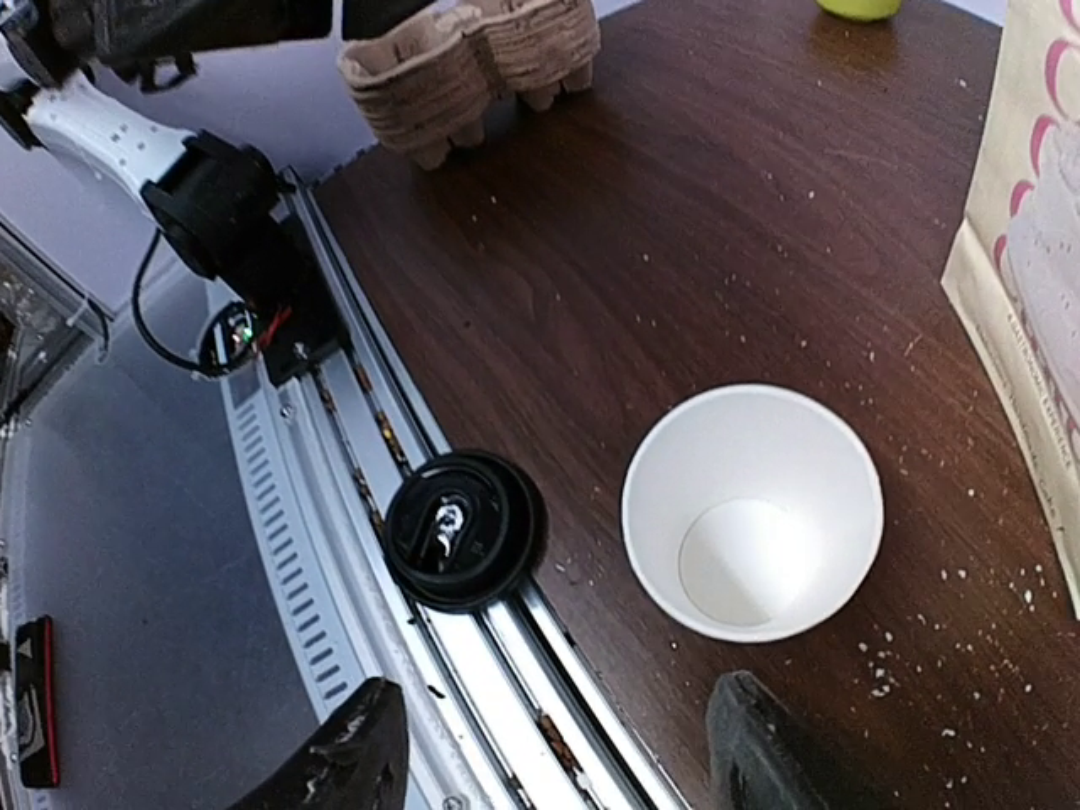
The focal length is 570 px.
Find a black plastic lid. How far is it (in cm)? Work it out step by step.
Pixel: (463, 539)
Opposite edges: (417, 600), (509, 462)
Apparent size = sqrt((509 - 417)^2 + (600 - 462)^2) = 166 px
Actual size: about 8.7 cm
Distance = focal length * actual size / apparent size = 570 * 8.7 / 166 = 29.9 cm
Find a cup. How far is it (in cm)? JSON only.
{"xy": [755, 510], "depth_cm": 25.2}
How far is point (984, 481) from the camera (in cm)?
22.9
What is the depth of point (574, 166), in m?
0.419
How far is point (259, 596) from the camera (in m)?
0.309
